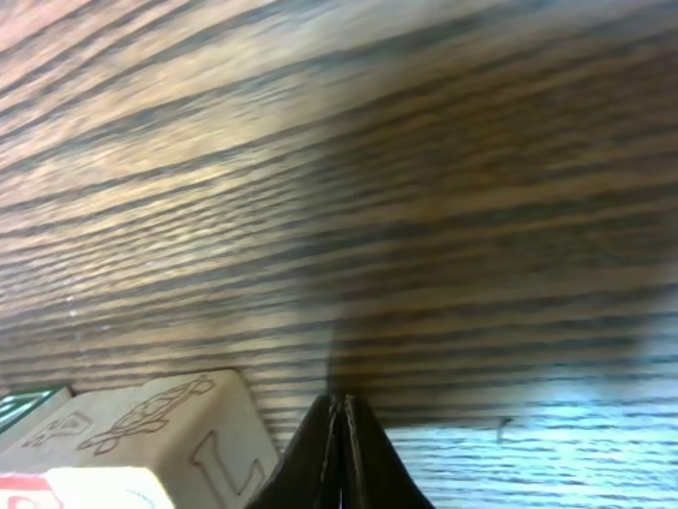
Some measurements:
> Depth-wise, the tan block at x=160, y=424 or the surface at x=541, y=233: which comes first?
The surface at x=541, y=233.
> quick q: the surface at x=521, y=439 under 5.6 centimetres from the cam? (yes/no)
No.
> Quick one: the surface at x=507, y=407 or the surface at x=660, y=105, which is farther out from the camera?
The surface at x=507, y=407.
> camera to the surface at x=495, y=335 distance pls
About 8.2 centimetres.
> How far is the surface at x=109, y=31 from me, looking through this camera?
About 8.5 centimetres.
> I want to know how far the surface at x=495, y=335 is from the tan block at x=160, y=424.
About 6.9 centimetres.
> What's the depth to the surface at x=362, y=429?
About 7.6 centimetres.
